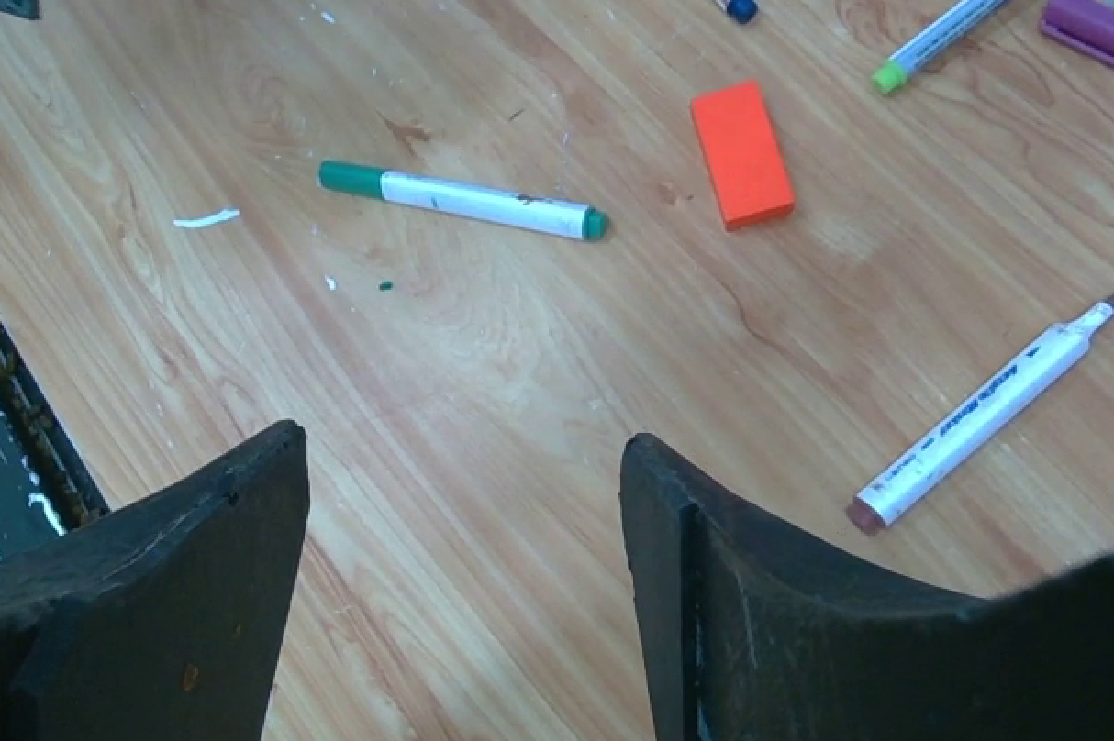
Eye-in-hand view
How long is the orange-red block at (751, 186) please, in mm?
52 mm
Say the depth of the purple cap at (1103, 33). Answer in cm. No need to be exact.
26 cm
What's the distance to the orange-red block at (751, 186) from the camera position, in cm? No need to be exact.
28 cm
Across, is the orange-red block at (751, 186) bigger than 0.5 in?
yes
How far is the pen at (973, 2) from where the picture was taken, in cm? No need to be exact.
27 cm
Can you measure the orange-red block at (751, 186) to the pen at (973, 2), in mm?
100 mm
